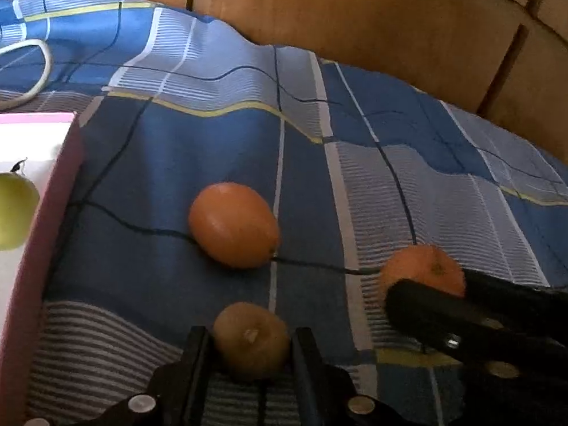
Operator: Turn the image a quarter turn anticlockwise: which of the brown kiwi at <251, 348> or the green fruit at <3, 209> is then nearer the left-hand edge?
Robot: the green fruit
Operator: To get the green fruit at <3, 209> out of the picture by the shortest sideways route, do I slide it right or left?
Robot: left
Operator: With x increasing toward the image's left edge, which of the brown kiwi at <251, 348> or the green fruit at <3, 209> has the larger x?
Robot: the green fruit
